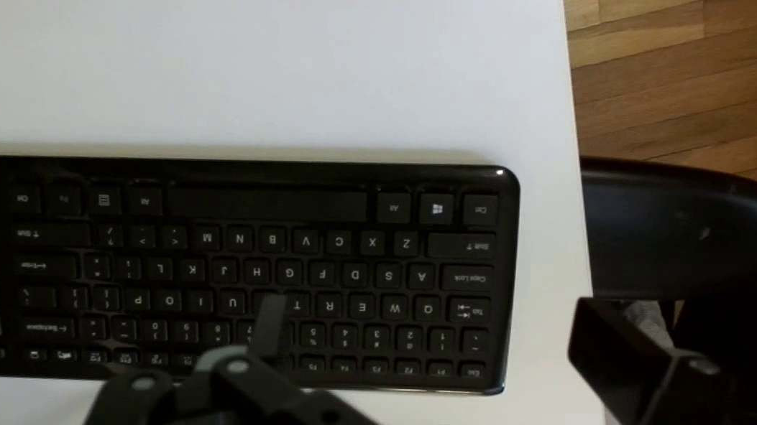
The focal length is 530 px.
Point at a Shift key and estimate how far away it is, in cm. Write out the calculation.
Pixel: (37, 234)
Edge pixels: (11, 235), (90, 235)
Size in the image = 90 - 11 = 79 px
True size ≈ 4.7 cm
Depth = focal length * true size / size in the image = 530 * 4.7 / 79 = 31.5 cm
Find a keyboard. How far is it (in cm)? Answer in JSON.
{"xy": [62, 268], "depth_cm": 31.1}
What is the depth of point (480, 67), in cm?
28.7
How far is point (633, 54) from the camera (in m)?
0.918
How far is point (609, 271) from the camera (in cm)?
36.7
